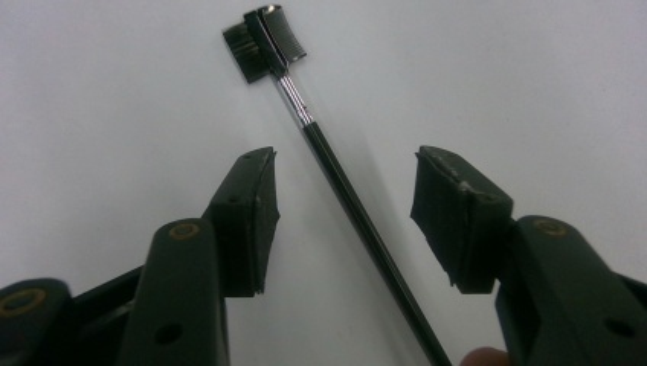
(1) Who is nearer to the camera, the surface at column 258, row 231 or the eyebrow brush at pixel column 321, row 144? Reply in plain English.
Solution: I'd say the surface at column 258, row 231.
(2) In this picture, how far from the camera is the brow brush at pixel column 336, row 163? Give it in centimeters. Round it. Reply in plain English.
Solution: That's 13 centimeters.
(3) What's the depth of the surface at column 179, row 226 in this frame? Give it in centimeters. Round it. Reply in plain English.
Solution: Looks like 7 centimeters.
(4) Quick one: depth of the surface at column 80, row 63? Give it in centimeters. Round it. Reply in plain English.
Solution: 12 centimeters from the camera.
(5) camera to the surface at column 487, row 145 distance pls
Give it in centimeters. Round it. Reply in plain English.
Solution: Somewhere near 13 centimeters.
